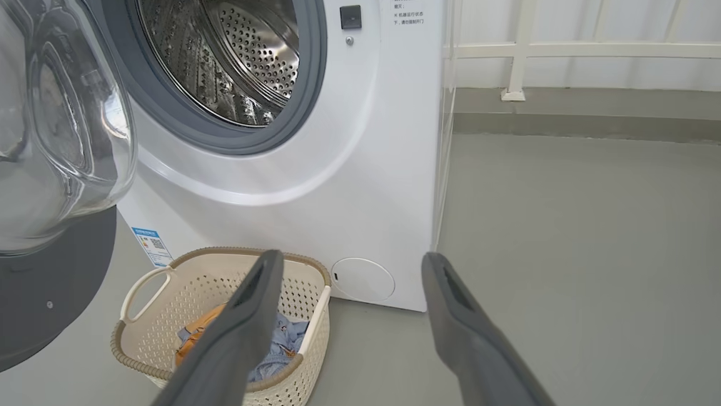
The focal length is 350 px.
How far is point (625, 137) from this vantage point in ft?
3.32

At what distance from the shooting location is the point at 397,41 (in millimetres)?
332

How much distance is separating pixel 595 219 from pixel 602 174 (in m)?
0.20

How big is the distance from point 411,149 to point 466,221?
0.42 m

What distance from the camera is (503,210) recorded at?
79.3 centimetres

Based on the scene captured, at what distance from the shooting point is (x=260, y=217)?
1.736ft

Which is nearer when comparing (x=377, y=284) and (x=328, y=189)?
(x=328, y=189)

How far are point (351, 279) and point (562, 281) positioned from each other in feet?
1.20

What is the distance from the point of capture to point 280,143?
18.35 inches

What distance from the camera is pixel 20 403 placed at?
19.45 inches

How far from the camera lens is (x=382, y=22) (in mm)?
325

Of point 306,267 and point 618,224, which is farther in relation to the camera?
point 618,224

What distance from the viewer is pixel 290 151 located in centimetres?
46.4

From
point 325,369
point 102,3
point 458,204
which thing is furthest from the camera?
point 458,204

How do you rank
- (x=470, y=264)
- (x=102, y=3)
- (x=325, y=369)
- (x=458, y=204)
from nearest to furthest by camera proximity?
(x=102, y=3)
(x=325, y=369)
(x=470, y=264)
(x=458, y=204)

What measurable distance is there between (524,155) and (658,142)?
377mm

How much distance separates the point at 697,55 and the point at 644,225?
0.60 metres

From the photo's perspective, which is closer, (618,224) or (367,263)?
(367,263)

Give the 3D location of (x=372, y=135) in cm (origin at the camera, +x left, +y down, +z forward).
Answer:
(-1.2, -7.6, 39.7)

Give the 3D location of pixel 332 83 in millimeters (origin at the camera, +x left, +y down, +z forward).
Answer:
(32, -134, 392)

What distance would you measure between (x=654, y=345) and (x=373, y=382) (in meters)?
0.40

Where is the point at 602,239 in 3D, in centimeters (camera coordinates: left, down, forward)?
(-46.4, 7.1, 69.3)

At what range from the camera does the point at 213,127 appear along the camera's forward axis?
0.50 m
